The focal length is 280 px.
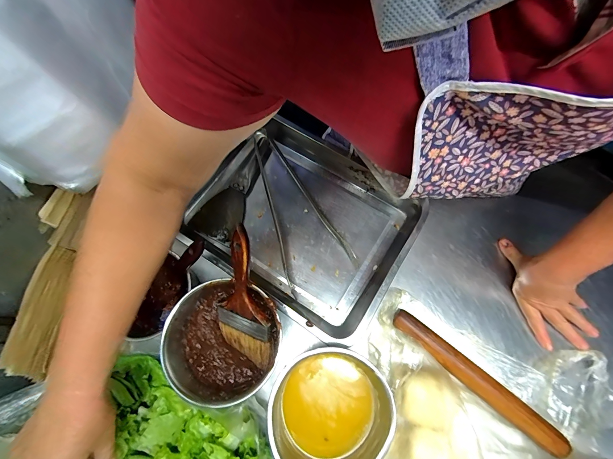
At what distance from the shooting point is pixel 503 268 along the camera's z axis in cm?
50.6

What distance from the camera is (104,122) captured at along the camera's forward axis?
0.311 meters

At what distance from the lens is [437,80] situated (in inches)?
8.50

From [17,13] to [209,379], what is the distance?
44.3cm

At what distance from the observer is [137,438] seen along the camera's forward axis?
0.358 metres

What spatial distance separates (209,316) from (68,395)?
0.182 m

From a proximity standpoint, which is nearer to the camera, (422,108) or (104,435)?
(422,108)

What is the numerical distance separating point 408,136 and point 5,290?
529mm

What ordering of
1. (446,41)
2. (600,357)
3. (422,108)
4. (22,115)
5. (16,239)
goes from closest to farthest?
(446,41)
(422,108)
(22,115)
(16,239)
(600,357)

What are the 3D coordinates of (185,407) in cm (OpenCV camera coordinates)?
(-14.5, 21.4, 34.0)

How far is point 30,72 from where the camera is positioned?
25.6 cm

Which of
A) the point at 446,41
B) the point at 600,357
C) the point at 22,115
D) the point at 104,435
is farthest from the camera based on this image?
the point at 600,357

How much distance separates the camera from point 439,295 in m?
0.484

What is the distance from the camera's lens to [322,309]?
0.476 meters

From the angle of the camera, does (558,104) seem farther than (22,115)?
No

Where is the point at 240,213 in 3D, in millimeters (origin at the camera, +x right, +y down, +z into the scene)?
(-148, -37, 635)

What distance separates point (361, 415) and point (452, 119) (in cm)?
39.8

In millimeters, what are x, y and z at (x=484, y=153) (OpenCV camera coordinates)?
(191, -81, 303)

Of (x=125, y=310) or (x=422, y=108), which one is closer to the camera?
(x=422, y=108)

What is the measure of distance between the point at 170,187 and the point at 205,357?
0.263 metres

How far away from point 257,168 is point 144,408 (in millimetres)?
416

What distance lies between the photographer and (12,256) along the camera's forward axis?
0.367 metres

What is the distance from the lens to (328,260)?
50.8 cm
